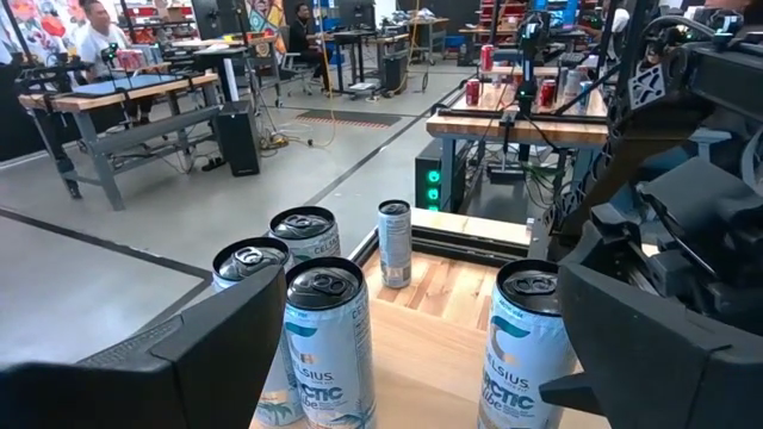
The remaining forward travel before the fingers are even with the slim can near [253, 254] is 158 mm.
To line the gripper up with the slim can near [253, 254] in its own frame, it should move 106 mm left and 66 mm down.
